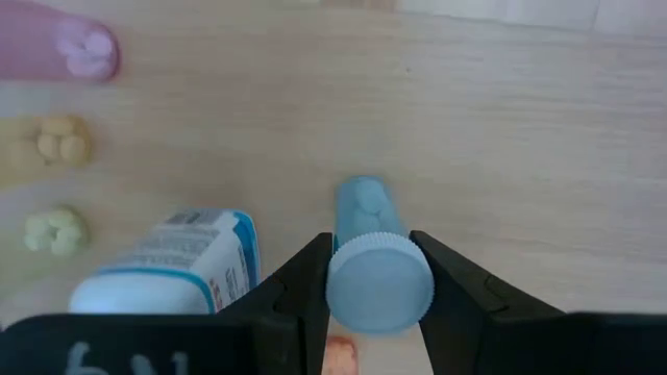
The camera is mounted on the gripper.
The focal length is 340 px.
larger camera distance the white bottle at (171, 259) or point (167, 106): point (167, 106)
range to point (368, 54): 12.6 cm
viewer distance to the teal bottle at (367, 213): 11.1 cm
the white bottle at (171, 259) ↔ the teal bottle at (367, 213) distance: 6.1 cm
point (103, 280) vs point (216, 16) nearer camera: point (103, 280)
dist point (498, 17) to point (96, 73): 14.6 cm
